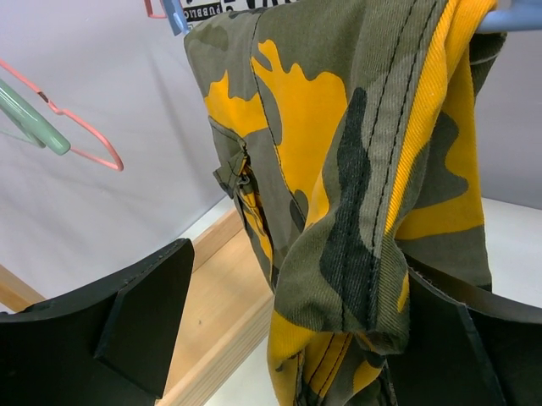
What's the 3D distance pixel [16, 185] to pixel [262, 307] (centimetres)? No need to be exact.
My estimate is 47cm.

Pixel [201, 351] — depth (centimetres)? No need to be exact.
Pixel [201, 351] sits about 50cm away.

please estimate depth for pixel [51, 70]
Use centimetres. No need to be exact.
Estimated at 56cm.

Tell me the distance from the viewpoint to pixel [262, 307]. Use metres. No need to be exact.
Close to 0.46m.

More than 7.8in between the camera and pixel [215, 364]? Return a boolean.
true

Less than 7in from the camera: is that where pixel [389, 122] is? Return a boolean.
true

